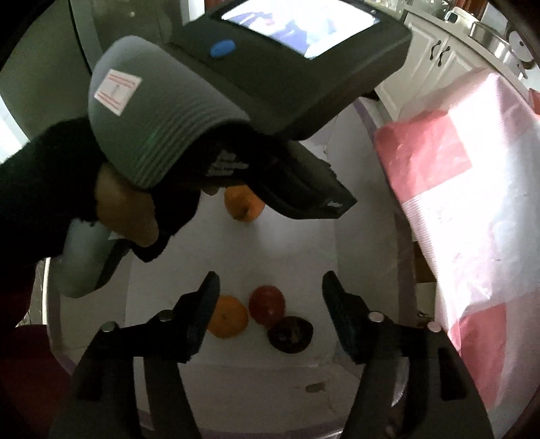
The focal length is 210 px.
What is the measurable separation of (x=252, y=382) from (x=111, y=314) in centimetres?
15.8

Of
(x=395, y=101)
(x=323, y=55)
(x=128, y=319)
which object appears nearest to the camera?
(x=323, y=55)

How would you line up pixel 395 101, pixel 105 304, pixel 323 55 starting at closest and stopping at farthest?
pixel 323 55 → pixel 105 304 → pixel 395 101

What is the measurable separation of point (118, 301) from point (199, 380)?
0.12 m

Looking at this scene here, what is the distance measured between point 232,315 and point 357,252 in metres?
0.13

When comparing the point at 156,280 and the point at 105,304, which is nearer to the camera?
the point at 105,304

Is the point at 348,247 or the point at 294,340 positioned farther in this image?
the point at 348,247

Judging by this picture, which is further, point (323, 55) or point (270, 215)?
point (270, 215)

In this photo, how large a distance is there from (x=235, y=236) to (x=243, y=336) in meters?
0.11

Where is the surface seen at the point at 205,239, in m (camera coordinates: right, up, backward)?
(-0.074, -0.017, -0.226)

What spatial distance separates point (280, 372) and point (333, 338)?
68mm

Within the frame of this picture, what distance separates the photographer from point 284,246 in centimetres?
23.2

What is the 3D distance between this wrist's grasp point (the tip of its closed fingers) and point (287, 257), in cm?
9.9

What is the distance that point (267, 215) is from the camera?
24.3cm

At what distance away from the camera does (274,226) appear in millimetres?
239

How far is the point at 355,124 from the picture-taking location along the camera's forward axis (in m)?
0.20

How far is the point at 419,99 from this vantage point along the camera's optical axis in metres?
0.65

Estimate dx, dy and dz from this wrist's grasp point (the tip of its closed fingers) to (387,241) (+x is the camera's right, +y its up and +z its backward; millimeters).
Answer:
(91, 23, -17)

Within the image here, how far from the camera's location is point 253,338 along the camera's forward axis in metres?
0.19

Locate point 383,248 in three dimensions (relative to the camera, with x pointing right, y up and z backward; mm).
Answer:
(91, -20, -151)

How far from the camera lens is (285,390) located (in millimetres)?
143

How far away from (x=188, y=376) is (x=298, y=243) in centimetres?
18.8

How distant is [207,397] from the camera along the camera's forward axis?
12.2 cm

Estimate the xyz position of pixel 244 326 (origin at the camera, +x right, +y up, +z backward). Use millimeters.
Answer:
(-24, -95, -176)

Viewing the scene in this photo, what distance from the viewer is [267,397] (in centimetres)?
13.2

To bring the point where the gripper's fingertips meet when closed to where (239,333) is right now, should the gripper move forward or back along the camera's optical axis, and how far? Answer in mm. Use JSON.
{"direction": "forward", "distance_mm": 45}

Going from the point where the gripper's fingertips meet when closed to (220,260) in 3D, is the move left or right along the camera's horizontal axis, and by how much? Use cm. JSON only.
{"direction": "left", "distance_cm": 5.6}
